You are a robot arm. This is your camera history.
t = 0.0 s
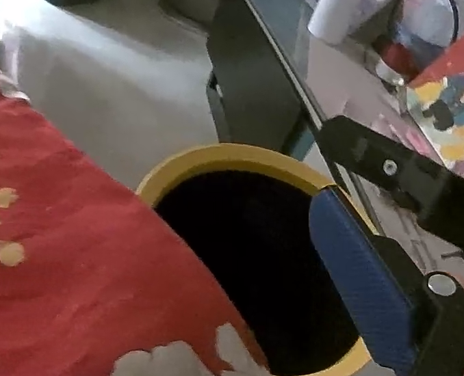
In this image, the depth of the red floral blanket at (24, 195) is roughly 241 millimetres.
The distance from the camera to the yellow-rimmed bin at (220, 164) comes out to 442 millimetres.
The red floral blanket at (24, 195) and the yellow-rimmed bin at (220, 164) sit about 233 millimetres from each other.
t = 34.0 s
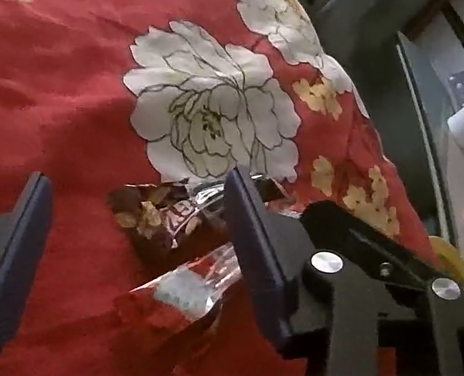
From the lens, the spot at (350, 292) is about 80 millimetres away.
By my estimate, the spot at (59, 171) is 141 millimetres from the camera.
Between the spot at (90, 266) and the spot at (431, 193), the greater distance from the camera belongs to the spot at (431, 193).
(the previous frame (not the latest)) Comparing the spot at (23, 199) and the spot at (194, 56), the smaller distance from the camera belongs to the spot at (23, 199).
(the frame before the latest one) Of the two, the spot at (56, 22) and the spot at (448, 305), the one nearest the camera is the spot at (448, 305).
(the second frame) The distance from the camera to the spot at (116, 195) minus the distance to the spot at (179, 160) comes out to -30 millimetres.
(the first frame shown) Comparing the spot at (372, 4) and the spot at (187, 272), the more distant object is the spot at (372, 4).
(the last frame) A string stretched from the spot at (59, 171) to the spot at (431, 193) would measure 864 millimetres.
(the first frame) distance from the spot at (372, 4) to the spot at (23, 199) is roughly 1064 millimetres
